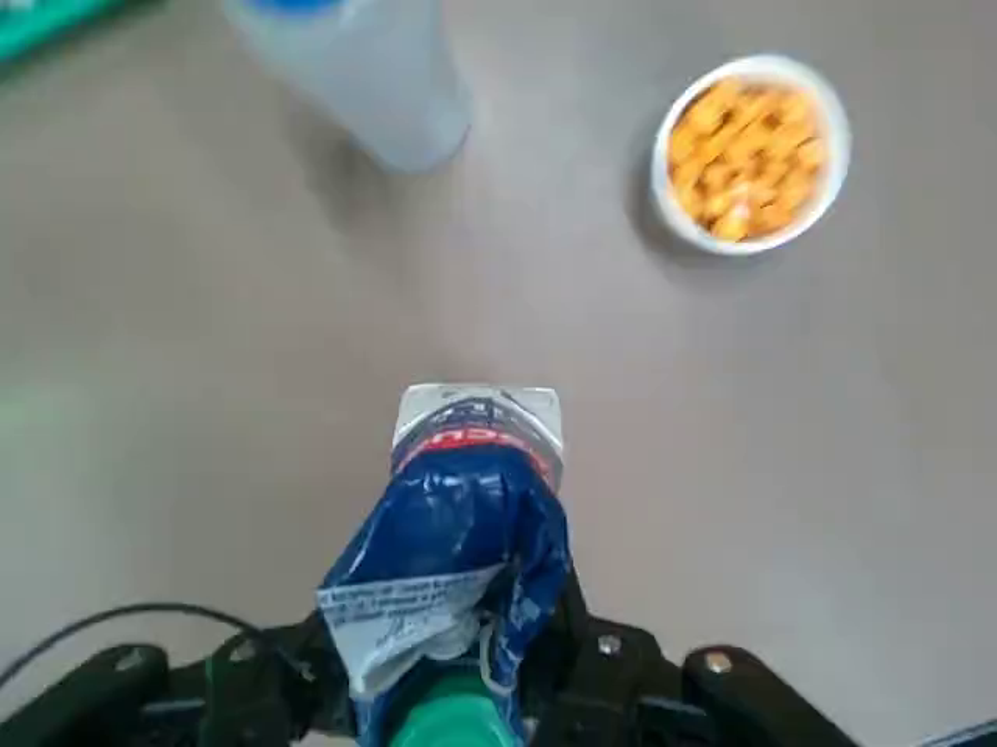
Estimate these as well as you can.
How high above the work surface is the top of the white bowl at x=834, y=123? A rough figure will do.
Its top is 7 cm up.
